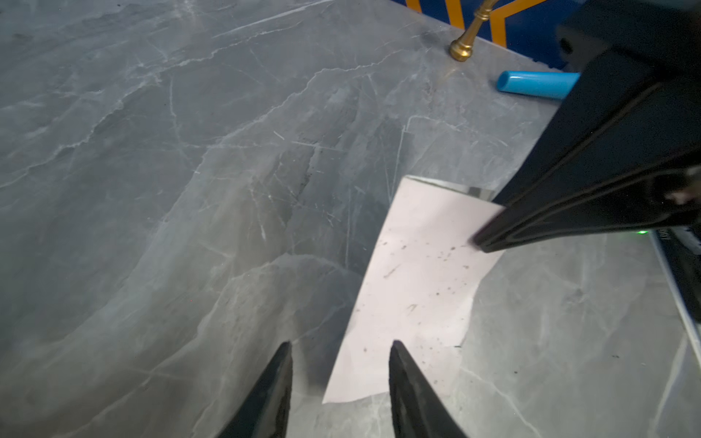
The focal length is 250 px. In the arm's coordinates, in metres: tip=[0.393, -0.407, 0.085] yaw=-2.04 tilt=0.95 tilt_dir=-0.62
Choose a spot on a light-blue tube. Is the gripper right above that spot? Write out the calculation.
Light-blue tube: pixel (551, 85)
Spot straight below the gripper: (321, 351)
Error right in the image: about 0.279 m
Error up in the image: about 0.275 m
Image right, in the arm's axes = (cos(yaw), sin(yaw)) = (cos(-2.04), sin(-2.04)) = (-0.452, -0.892)
Image up, in the arm's axes = (-sin(yaw), cos(yaw)) = (0.892, -0.452)
Move = error right * image right + error up * image up = 0.279 * (-0.452, -0.892) + 0.275 * (0.892, -0.452) = (0.119, -0.373) m
Target = tip + move = (0.393, -0.407) + (0.119, -0.373) = (0.512, -0.780) m
Length of the move = sqrt(0.119^2 + (-0.373)^2) = 0.392 m
Lined up (within 0.02 m)? 0.392 >= 0.02, so no
